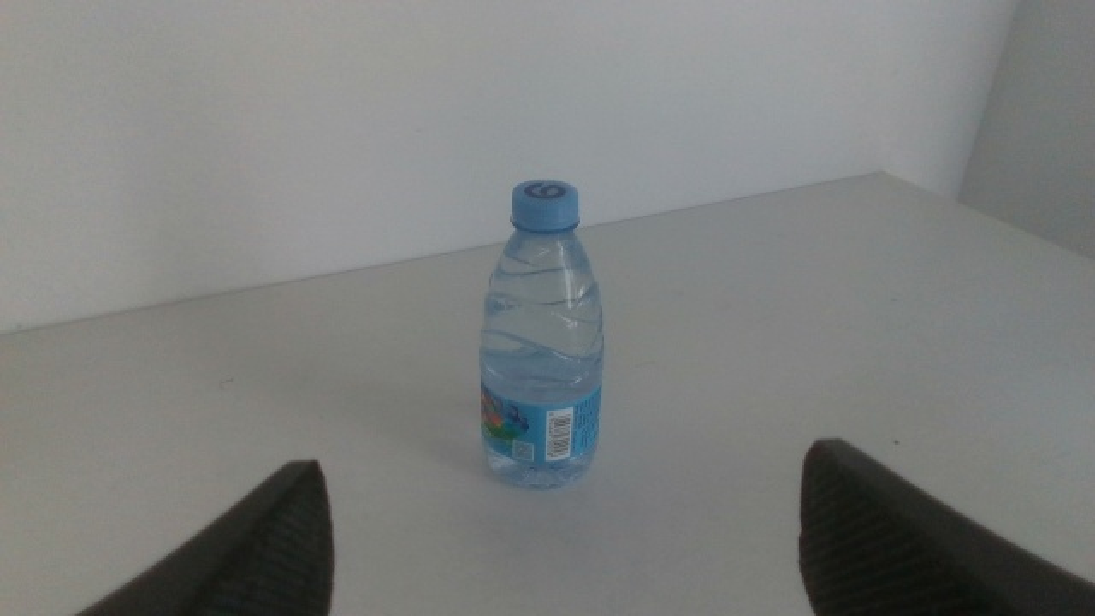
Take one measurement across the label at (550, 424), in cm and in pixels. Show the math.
Physical span ≈ 6.2 cm
Endpoints: (481, 423), (597, 425)
Apparent span = √((597 − 481)² + (425 − 423)²) = 116 px
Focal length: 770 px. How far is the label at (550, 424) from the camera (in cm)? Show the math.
Distance = focal length × physical span ÷ apparent span = 770 × 6.2 ÷ 116 = 41.2 cm
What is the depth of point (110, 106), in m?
0.494
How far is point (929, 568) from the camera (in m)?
0.084
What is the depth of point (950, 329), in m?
0.580
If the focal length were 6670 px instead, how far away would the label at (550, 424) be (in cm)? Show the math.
Distance = focal length × physical span ÷ apparent span = 6670 × 6.2 ÷ 116 = 356.5 cm
